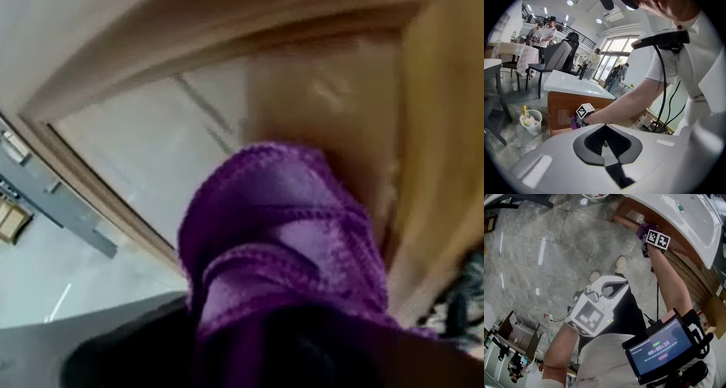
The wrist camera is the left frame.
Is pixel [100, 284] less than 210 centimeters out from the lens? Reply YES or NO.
YES.
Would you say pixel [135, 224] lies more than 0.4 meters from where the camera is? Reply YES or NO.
NO.
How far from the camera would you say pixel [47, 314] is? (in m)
It's roughly 0.859 meters from the lens.
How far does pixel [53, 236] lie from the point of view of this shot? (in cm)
122.9 centimeters, roughly.
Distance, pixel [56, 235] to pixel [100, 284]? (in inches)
Roughly 27.0 inches in a straight line.
